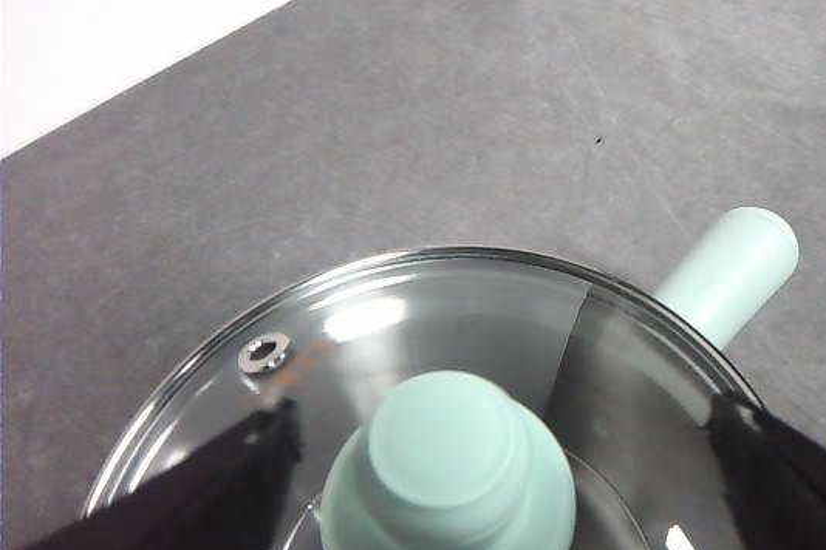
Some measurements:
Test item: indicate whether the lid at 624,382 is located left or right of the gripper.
Right
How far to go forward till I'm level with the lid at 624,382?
Roughly 2.3 in
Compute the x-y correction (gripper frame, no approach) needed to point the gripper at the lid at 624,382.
1.2 in right / 1.1 in down
